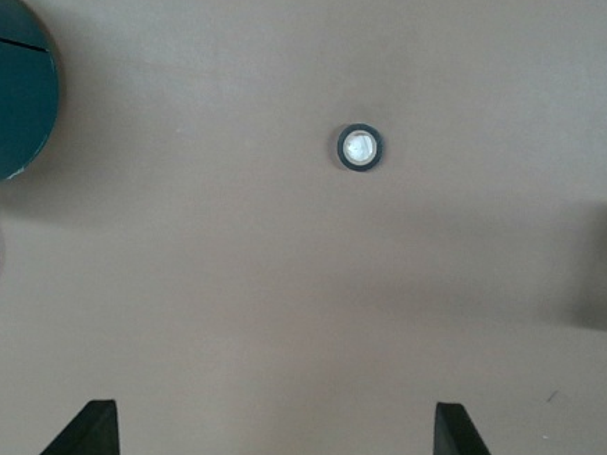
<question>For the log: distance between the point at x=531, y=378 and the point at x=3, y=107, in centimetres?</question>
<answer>67.0 centimetres.</answer>
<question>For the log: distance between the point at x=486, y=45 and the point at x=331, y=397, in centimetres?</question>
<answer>46.3 centimetres.</answer>
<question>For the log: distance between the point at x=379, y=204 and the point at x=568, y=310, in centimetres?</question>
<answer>27.1 centimetres.</answer>
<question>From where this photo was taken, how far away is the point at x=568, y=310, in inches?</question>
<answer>25.9 inches.</answer>
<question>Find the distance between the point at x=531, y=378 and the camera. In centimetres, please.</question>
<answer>67.5 centimetres.</answer>
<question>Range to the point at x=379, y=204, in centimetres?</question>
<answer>63.8 centimetres.</answer>
